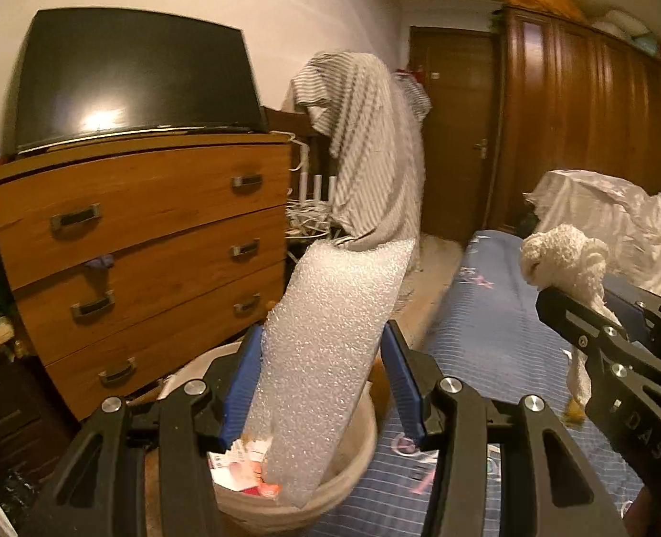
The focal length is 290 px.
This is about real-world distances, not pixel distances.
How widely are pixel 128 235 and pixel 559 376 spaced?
2.794ft

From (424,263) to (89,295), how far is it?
2002mm

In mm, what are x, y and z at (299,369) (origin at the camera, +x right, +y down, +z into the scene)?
(-11, 37, 104)

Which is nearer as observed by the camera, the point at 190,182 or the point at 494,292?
the point at 190,182

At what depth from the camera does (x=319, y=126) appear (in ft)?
4.419

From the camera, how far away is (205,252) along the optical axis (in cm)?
65.4

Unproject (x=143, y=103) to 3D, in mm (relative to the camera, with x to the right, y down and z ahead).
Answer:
(-492, -434, 566)

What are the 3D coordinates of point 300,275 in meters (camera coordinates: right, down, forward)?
(-0.012, 0.003, 0.119)

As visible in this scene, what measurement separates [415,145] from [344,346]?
2.051m

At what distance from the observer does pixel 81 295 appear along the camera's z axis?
1.325 ft

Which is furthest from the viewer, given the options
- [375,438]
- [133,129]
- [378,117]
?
[378,117]

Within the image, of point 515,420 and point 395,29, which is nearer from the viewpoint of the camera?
point 515,420

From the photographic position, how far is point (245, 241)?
2.481 feet

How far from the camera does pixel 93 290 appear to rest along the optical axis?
42.7 cm

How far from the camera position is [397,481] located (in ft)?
0.769

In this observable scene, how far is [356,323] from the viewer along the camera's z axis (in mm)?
111

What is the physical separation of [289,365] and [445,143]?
2.693 metres

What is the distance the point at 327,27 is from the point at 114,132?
142.2 cm

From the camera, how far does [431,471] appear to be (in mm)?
242

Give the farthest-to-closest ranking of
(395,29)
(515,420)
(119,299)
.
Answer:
(395,29) > (119,299) > (515,420)

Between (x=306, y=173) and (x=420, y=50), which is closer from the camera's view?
(x=306, y=173)

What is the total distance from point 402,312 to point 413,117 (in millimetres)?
1441

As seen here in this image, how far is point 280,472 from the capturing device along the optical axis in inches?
3.48
